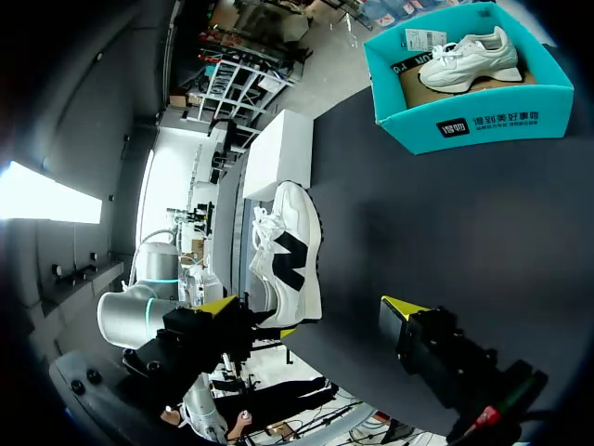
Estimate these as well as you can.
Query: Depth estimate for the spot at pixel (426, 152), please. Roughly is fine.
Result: roughly 14 in
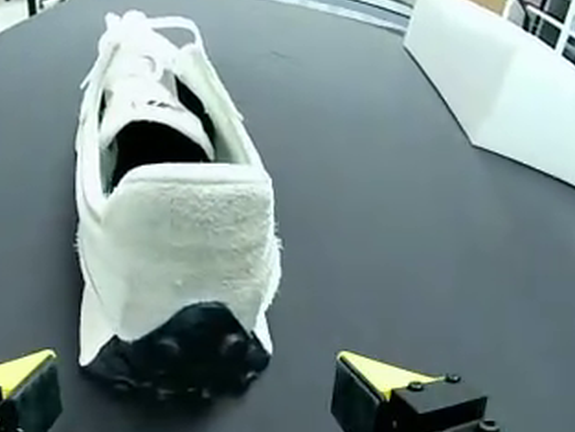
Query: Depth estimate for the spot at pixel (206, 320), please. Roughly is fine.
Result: roughly 4 in
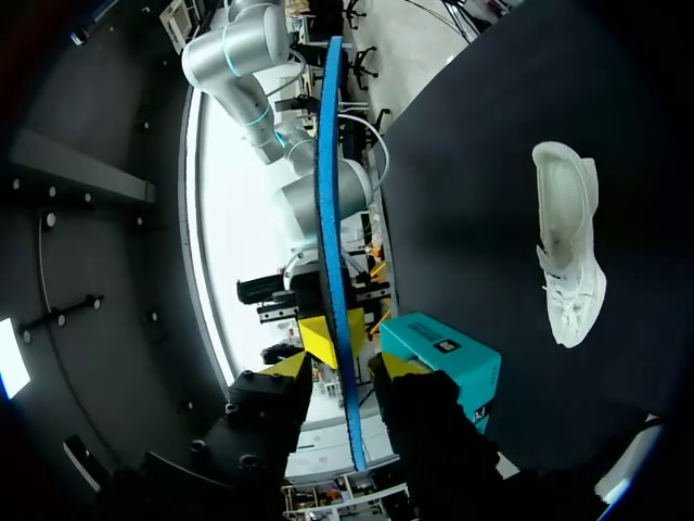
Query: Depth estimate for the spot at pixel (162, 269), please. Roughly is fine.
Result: roughly 94 in
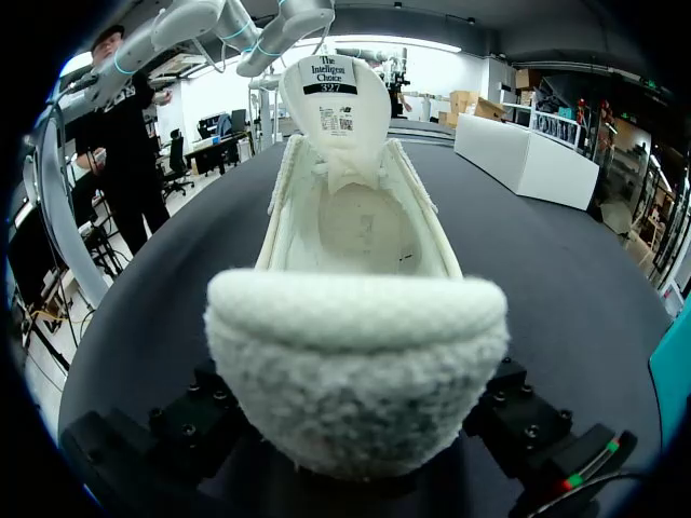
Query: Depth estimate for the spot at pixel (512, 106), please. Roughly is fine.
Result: roughly 111 in
